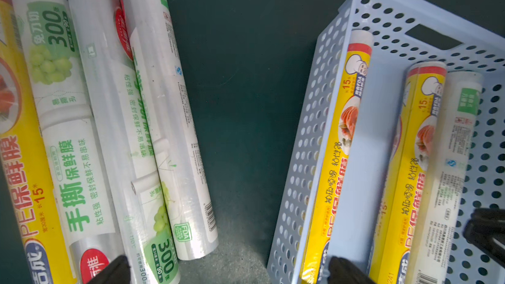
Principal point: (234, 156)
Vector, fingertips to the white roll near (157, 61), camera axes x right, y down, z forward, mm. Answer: (-76, -138, 109)
